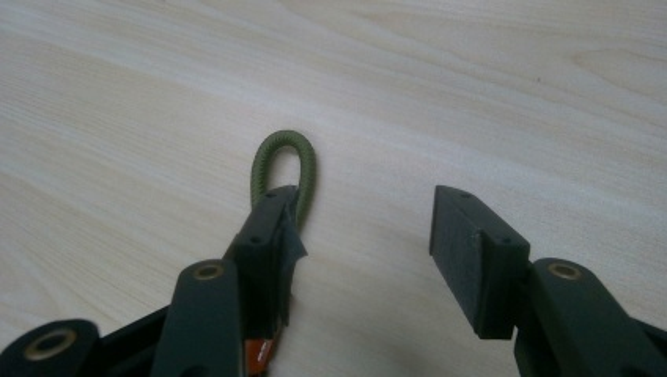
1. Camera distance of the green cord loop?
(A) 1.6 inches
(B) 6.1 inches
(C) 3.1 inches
(B)
